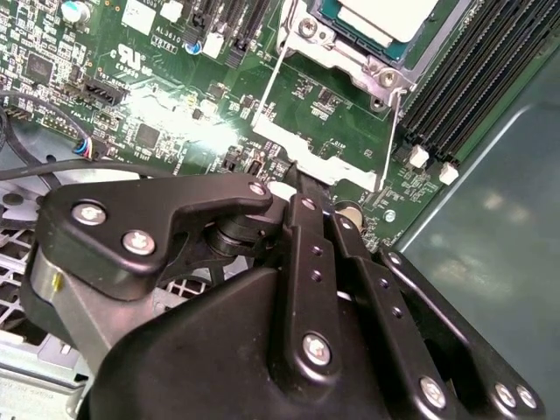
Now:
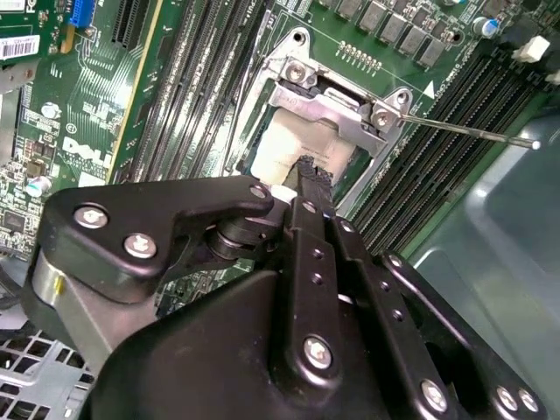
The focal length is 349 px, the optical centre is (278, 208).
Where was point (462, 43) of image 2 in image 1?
out of view
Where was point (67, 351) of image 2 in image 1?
hidden
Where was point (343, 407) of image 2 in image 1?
on the gripper
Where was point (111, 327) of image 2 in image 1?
on the gripper
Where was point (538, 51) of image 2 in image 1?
out of view
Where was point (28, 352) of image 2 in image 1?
hidden
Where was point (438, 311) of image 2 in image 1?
on the gripper
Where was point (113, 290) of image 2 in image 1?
on the gripper
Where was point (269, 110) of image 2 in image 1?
out of view
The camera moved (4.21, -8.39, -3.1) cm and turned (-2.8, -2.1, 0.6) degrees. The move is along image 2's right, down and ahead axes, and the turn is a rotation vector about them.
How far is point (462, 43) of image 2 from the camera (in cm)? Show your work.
Match in image 1: out of view, so can't triangulate
Depth ≈ 15.2 cm
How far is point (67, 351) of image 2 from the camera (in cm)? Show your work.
Match in image 1: hidden, so can't triangulate
Depth ≈ 24.7 cm
